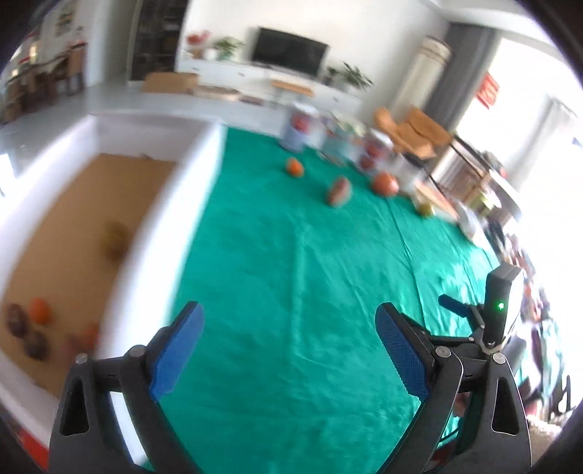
depth check: the spot at pixel (302, 210) beyond the spot at pixel (297, 272)?
1: Yes
2: No
1
Distance of the spot at pixel (281, 94) from the lens?
1: 4447 mm
2: 1228 mm
3: 2336 mm
3
Along the viewing direction, how far away is the spot at pixel (267, 174)?
1: 438 mm
2: 110 mm
3: 55 mm
4: 219 mm
1
Range to the spot at pixel (451, 190)?
1: 1946 mm
2: 969 mm
1
At what distance from the camera does the spot at pixel (129, 162) appear?
1: 160 mm
2: 341 mm
2
What is the depth value of the spot at pixel (142, 292)?
1: 160 mm
2: 340 mm
3: 723 mm
1
What's the spatial distance between the spot at pixel (267, 174) and the spot at pixel (302, 210)?
1: 112 mm
2: 336 mm
3: 65 mm
4: 194 mm
1
How far apart are the spot at pixel (142, 292) and the spot at pixel (451, 190) in real space, point to point?
1: 611 mm
2: 1279 mm
3: 2678 mm
4: 292 mm
3
